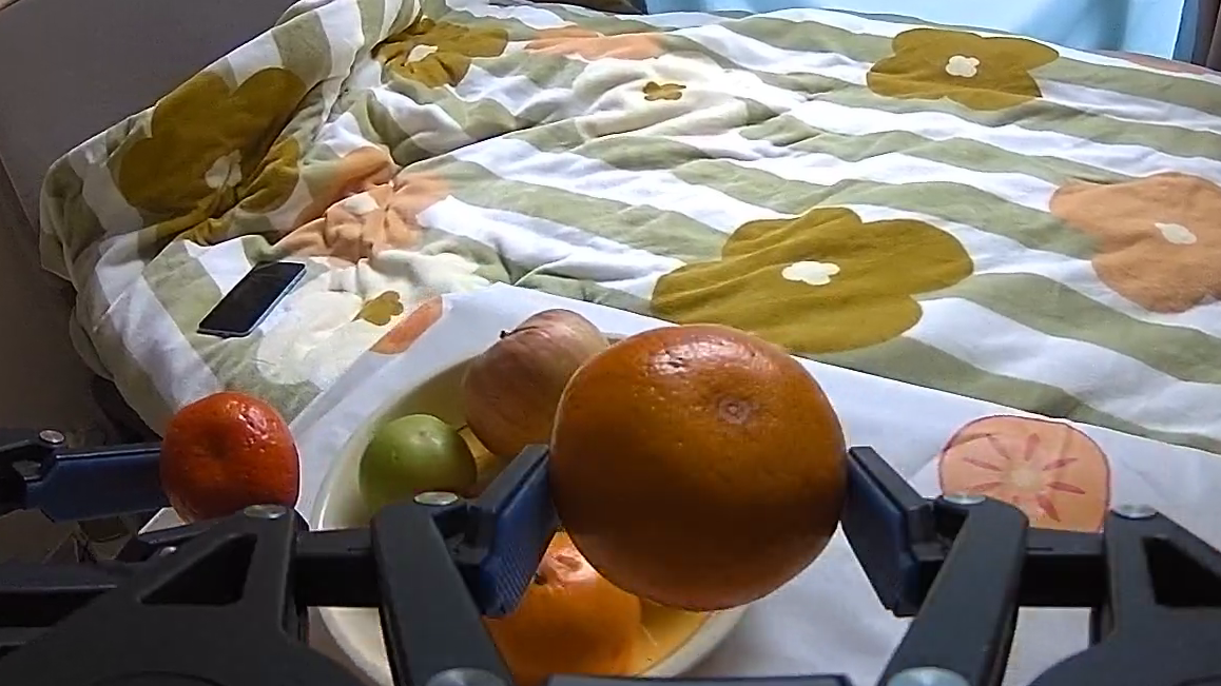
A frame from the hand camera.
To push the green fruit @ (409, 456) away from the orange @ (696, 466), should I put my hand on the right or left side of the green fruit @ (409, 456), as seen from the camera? right
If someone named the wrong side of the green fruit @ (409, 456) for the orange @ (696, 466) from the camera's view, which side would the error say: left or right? left
